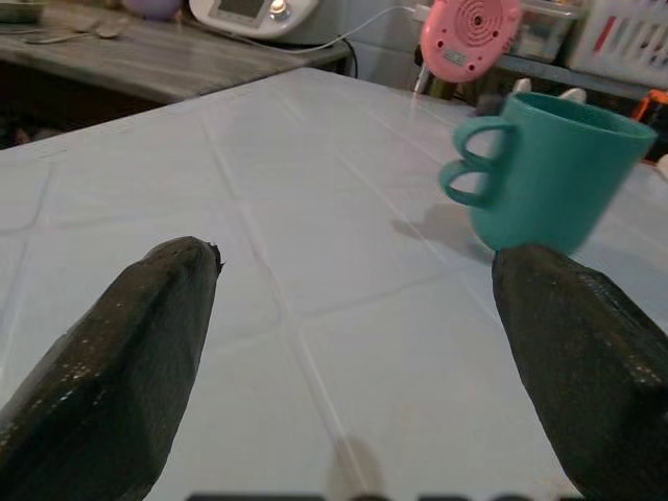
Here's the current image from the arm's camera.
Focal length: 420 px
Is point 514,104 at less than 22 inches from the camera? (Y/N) Y
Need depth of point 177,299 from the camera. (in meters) 0.07 meters, roughly.
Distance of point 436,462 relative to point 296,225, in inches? About 6 inches apart.
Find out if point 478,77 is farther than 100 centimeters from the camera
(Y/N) N
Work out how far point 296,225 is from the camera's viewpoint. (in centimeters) The camera is 26 centimeters from point 296,225.
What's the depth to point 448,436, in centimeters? I'd say 15 centimeters.
